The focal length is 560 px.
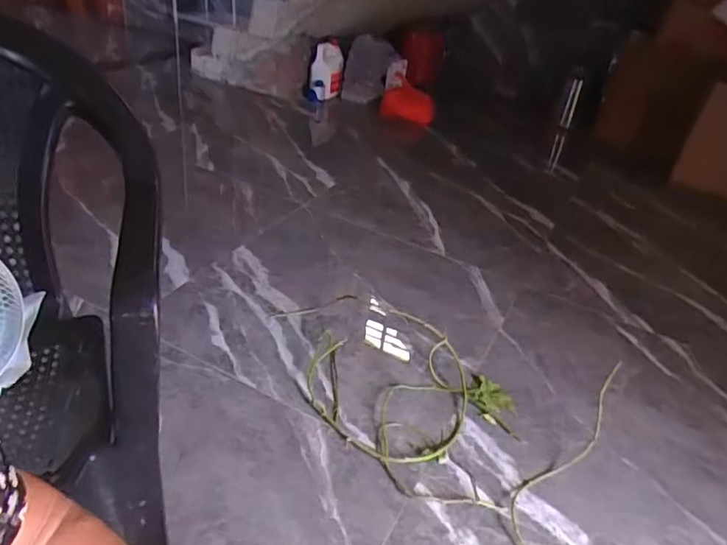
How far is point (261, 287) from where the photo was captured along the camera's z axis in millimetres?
1268

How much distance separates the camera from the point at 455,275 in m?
1.326

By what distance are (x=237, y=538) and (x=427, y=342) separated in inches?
21.45

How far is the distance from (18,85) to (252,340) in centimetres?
65.4

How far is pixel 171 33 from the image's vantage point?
6.322 feet

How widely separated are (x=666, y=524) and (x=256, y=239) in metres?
1.031

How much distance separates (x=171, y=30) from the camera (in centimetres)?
191.7

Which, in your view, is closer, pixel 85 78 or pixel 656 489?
pixel 85 78

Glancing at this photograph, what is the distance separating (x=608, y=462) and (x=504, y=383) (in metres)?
0.242

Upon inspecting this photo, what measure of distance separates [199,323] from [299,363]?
235mm

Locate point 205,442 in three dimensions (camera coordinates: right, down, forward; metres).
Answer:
(-0.282, 0.304, 0.998)

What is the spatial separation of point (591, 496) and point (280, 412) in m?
0.592

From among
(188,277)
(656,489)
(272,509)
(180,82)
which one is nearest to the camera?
(272,509)

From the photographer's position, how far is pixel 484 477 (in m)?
1.017

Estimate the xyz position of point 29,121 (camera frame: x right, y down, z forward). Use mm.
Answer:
(-396, -179, 661)

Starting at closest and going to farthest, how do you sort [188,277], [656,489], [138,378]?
[138,378], [656,489], [188,277]

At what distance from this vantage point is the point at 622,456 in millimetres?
1105

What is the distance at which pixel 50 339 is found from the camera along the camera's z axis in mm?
692

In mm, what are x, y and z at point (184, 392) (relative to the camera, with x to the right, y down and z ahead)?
(-342, 229, 1065)

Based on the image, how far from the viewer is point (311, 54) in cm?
141.2

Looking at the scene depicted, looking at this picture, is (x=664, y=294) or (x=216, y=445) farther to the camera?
(x=664, y=294)

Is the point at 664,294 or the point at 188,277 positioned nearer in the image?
the point at 188,277

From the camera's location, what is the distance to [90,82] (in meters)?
0.620
